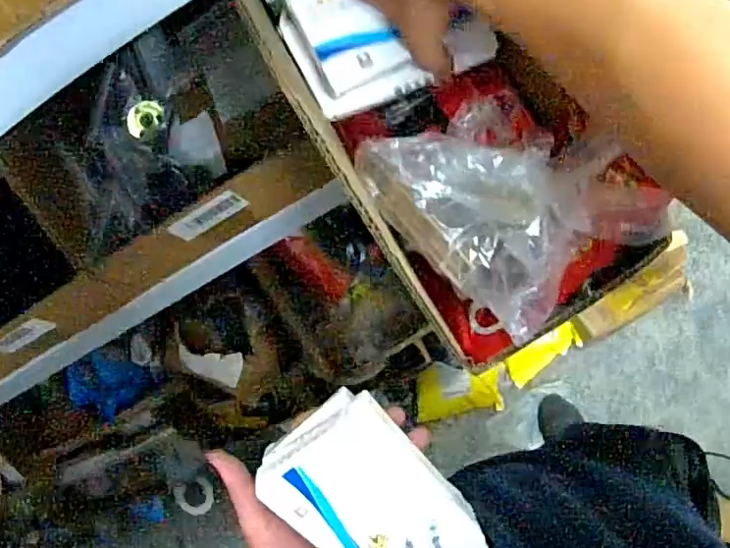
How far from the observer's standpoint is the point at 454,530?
36.1 cm

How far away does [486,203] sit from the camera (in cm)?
34.7

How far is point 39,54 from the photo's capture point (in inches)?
9.47

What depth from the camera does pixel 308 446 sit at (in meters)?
0.346

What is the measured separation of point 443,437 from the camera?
4.688ft

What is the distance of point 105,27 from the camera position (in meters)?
0.241

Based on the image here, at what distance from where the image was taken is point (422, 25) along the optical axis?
0.344 metres
